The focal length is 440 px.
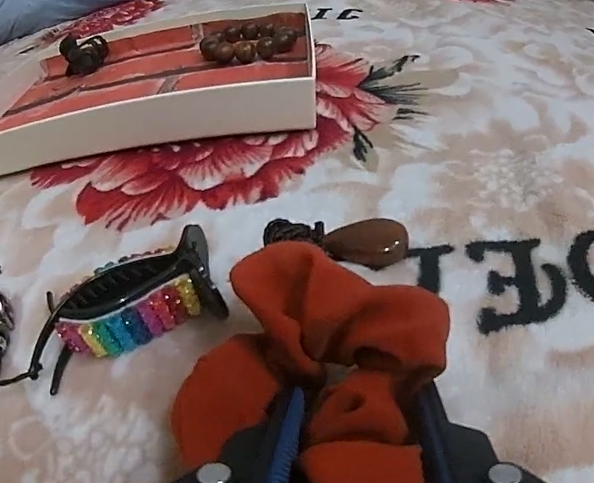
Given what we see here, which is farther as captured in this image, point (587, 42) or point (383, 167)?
point (587, 42)

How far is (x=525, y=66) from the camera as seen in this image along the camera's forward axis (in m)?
0.328

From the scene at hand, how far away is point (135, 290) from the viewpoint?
15.6cm

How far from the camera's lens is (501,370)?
0.132 m

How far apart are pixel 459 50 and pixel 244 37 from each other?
21.5 cm

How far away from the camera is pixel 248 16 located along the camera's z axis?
424 mm

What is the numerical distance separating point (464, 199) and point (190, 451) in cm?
16.9

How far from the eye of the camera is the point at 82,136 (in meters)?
0.260

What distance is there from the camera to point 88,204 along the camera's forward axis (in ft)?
0.777

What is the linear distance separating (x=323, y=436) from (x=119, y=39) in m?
0.484

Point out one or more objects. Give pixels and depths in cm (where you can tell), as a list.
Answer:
- brown bead bracelet (248, 40)
- orange scrunchie (349, 325): 10.8 cm

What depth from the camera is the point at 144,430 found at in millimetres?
129

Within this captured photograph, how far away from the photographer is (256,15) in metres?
0.424

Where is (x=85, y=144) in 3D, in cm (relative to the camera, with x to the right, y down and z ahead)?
(-14.3, -6.7, 26.4)

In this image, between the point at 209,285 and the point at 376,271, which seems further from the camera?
the point at 376,271

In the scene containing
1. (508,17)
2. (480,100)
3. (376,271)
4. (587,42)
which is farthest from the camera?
(508,17)

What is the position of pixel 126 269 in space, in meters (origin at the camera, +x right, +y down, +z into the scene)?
(-0.069, 0.010, 0.166)

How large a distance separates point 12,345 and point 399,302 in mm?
170
